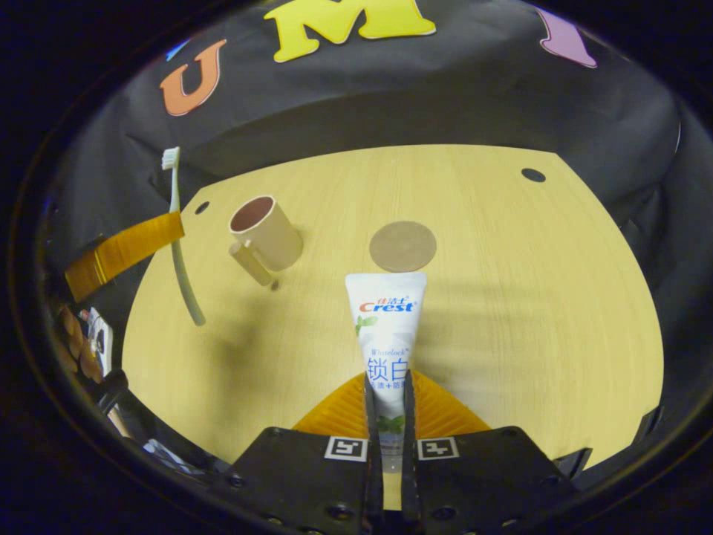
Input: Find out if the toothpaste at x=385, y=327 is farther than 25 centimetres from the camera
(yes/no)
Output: no
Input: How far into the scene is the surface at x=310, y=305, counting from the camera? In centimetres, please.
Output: 28.3 centimetres
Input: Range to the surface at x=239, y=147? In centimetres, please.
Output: 48.1 centimetres
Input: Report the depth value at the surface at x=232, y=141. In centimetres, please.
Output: 46.1 centimetres
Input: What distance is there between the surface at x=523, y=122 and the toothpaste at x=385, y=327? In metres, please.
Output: 0.512 metres
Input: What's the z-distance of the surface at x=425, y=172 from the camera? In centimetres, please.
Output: 39.5 centimetres
